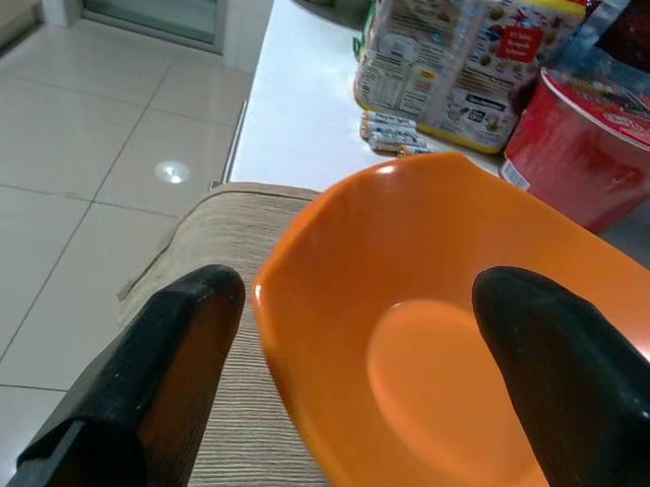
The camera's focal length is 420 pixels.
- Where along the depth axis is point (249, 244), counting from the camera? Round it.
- about 23cm
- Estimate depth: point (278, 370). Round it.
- about 12cm
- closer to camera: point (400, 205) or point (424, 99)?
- point (400, 205)
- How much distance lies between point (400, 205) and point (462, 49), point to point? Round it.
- about 18cm
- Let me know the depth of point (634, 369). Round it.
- about 6cm
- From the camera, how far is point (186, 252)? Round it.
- about 23cm
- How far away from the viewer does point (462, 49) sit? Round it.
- about 32cm
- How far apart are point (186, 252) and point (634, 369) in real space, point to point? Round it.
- about 21cm
